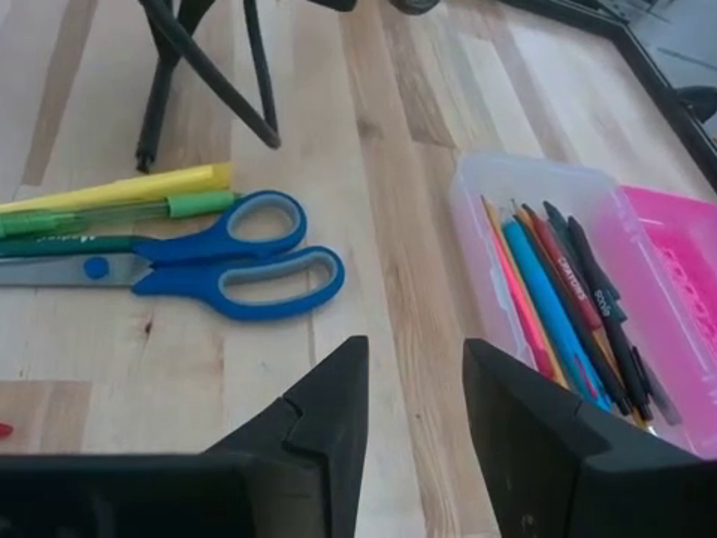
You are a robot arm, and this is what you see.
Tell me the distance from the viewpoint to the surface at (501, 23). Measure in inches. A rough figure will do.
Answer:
About 21 in
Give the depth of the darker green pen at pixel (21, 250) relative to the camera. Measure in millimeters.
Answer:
About 215 mm
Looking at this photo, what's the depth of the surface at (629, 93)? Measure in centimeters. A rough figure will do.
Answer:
About 56 cm
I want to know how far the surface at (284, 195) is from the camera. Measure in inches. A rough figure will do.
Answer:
About 11 in
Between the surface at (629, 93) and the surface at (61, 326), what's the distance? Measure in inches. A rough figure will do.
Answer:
About 24 in
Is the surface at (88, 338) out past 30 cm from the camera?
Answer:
No
